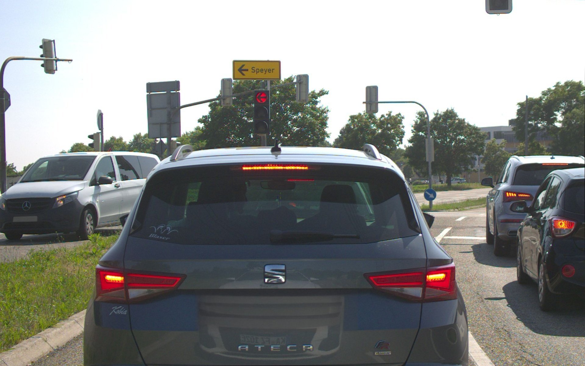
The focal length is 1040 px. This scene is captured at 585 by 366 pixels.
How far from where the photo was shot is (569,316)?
10.6m

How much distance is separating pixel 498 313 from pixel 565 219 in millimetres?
1134

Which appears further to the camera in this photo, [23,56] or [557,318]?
[23,56]

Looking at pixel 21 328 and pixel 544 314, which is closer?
pixel 21 328

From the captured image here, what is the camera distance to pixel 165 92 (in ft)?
174

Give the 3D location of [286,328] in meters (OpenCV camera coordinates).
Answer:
(-0.02, 0.63, 4.47)

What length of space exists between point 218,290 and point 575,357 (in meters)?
4.81

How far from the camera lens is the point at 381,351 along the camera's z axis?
4.34 m

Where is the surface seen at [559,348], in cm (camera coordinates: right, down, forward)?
(221, 138, 859)

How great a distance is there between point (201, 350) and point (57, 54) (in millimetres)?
37936

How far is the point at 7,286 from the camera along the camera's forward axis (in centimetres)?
1132

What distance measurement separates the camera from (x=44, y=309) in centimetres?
963

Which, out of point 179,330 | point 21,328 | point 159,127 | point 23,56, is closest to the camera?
point 179,330

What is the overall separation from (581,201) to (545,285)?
3.57 ft

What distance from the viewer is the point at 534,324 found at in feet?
33.0

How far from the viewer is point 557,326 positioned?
392 inches

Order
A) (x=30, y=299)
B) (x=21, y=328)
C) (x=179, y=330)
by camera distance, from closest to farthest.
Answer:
(x=179, y=330), (x=21, y=328), (x=30, y=299)

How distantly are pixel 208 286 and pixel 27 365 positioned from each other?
12.4 ft

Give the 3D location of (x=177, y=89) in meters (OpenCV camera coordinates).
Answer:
(-5.70, -4.53, 52.78)

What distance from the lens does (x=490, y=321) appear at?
10.1 metres

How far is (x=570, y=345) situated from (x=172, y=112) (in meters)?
45.2

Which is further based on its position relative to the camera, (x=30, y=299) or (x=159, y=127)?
(x=159, y=127)

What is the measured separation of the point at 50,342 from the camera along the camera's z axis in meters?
8.43
